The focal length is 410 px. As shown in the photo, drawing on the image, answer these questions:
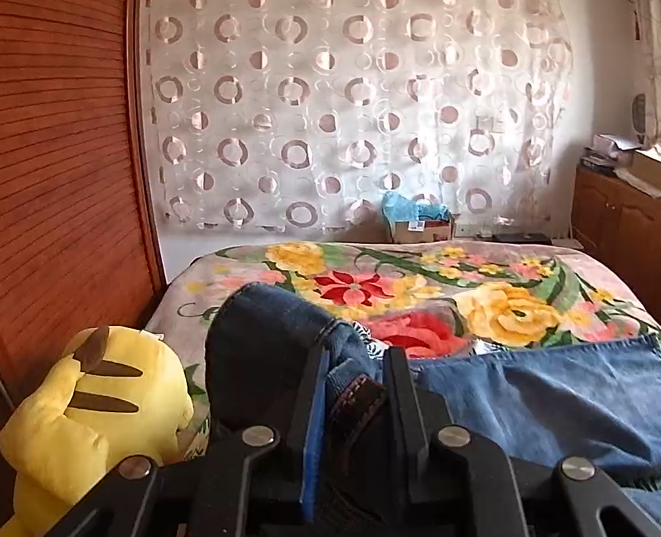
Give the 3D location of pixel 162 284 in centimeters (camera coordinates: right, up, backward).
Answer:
(-48.7, -4.9, -111.4)

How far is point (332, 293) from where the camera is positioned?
1024 mm

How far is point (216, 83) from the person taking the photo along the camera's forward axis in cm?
168.0

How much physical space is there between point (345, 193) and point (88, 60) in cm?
134.8

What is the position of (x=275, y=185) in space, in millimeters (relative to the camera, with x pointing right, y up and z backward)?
(-256, 386, -1860)

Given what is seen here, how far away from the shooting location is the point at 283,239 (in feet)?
6.416

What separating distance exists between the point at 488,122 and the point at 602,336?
1.259 metres

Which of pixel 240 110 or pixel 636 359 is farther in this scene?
pixel 240 110

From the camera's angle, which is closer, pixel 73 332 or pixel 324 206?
pixel 73 332

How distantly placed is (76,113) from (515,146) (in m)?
1.824

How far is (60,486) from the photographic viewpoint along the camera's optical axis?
1.000 ft

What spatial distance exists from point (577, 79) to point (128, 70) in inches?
78.64

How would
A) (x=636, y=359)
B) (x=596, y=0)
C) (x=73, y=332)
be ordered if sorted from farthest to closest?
(x=596, y=0) > (x=73, y=332) > (x=636, y=359)

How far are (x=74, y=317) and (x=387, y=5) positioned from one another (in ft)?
5.596

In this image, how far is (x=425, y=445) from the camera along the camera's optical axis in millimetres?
72

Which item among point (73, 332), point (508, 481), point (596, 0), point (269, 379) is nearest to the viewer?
point (508, 481)

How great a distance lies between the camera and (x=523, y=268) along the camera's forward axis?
1.164 m

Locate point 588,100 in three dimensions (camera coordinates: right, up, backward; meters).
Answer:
(1.344, 0.886, -1.690)

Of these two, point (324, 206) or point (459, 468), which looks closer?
point (459, 468)

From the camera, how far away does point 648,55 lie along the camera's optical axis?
132.7cm

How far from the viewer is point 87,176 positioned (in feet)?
2.408

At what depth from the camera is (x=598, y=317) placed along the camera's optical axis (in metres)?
0.900

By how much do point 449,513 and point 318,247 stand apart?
1.245 metres
